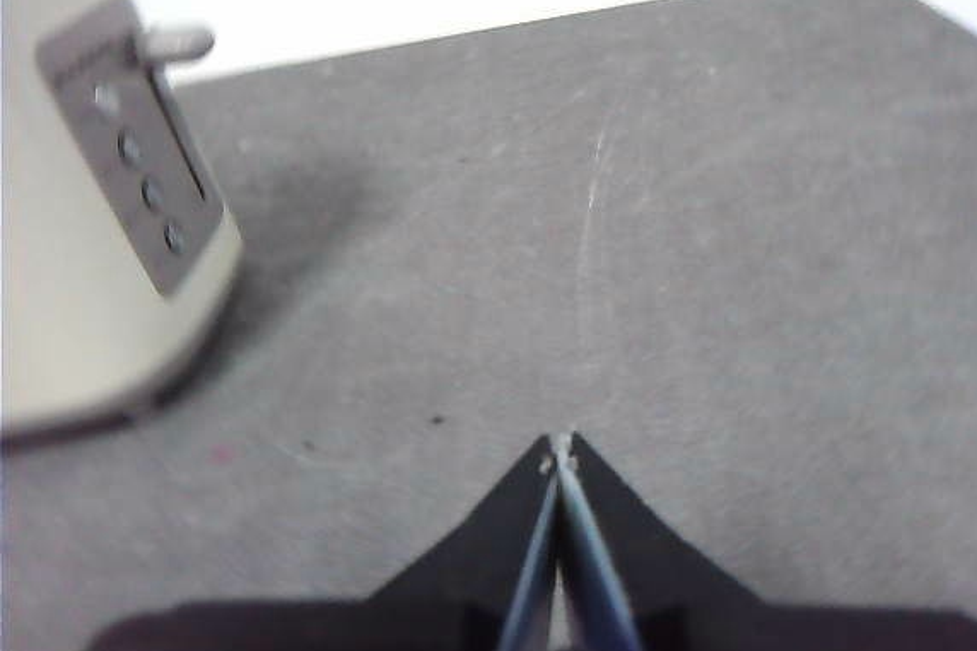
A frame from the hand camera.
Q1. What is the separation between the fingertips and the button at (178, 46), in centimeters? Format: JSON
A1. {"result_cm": 29.5}

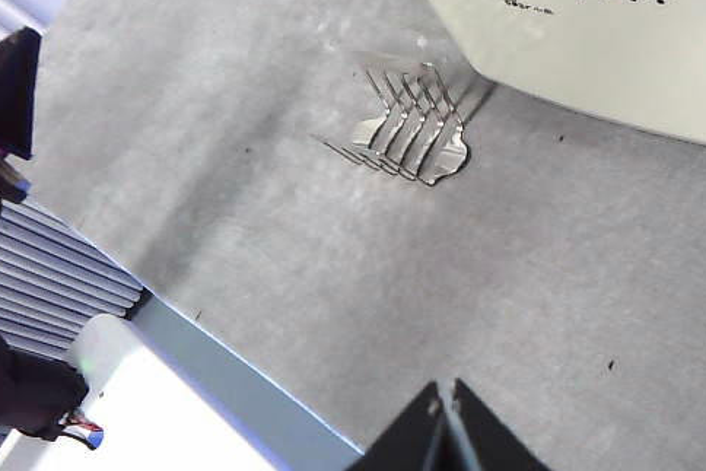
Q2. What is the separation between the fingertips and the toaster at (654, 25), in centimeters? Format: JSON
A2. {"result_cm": 25.8}

